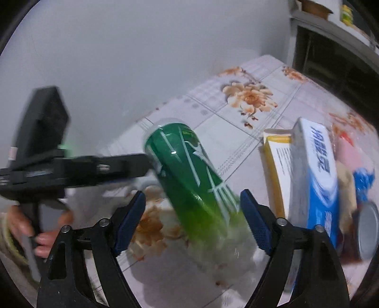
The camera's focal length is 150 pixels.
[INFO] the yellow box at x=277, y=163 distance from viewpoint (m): 0.19
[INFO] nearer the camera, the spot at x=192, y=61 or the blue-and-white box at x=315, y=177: blue-and-white box at x=315, y=177
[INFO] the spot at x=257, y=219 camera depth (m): 0.08
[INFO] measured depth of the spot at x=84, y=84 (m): 0.17
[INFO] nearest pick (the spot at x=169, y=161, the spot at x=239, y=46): spot at x=169, y=161
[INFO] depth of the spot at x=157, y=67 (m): 0.25
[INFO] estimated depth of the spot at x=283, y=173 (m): 0.17
